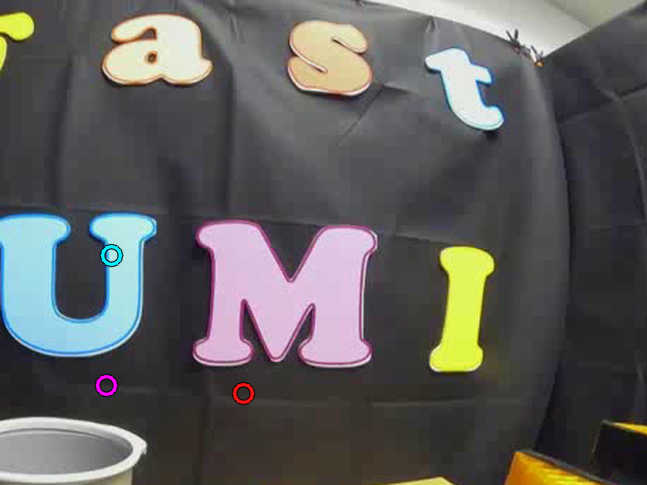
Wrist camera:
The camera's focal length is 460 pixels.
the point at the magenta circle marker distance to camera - 714 mm.
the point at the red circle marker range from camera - 780 mm.
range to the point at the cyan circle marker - 763 mm.
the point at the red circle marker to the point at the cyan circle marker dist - 382 mm.
